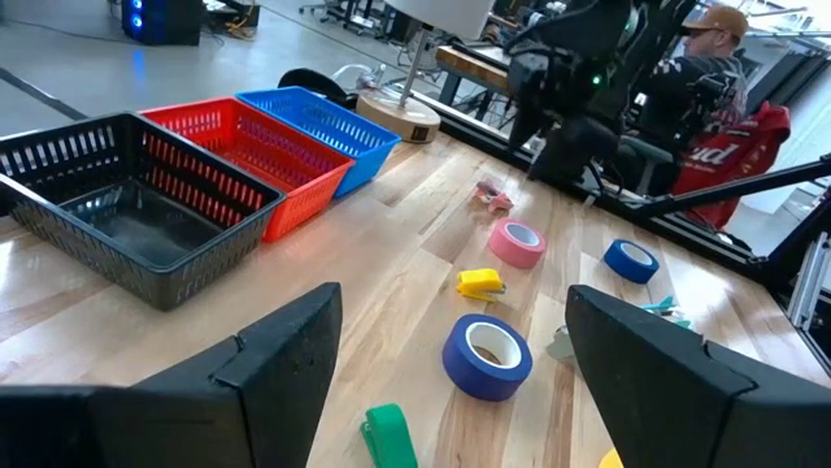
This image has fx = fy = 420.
Q1. Would a depth camera at this viewpoint give the blue tape roll @ (486, 378) a greater depth reading than the pink tape roll @ (517, 242)? Answer in JSON.
A1. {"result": "no"}

Q2. If someone said the blue tape roll @ (486, 378) is nearer the camera than the pink tape roll @ (517, 242), would they be wrong or right? Answer in JSON.
A2. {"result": "right"}

Q3. Compared with the pink tape roll @ (517, 242), does the blue tape roll @ (486, 378) have more room between it and the photo's bottom edge? Answer in JSON.
A3. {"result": "no"}

Q4. If the pink tape roll @ (517, 242) were pushed farther away from the gripper in the camera view, which side of the gripper would it end up on, left or right? Answer in JSON.
A4. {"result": "right"}

